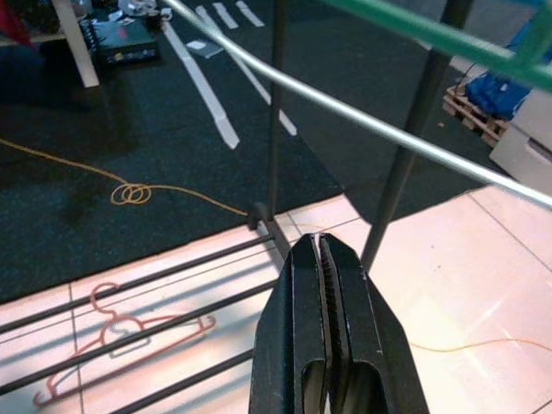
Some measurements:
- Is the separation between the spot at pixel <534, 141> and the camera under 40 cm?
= No
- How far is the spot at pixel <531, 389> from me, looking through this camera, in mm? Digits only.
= 708
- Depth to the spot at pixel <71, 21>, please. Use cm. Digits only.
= 105.0
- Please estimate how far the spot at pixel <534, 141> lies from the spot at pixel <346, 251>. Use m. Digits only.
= 1.175
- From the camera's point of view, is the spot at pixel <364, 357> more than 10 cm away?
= No
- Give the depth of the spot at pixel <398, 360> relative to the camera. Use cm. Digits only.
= 6.9
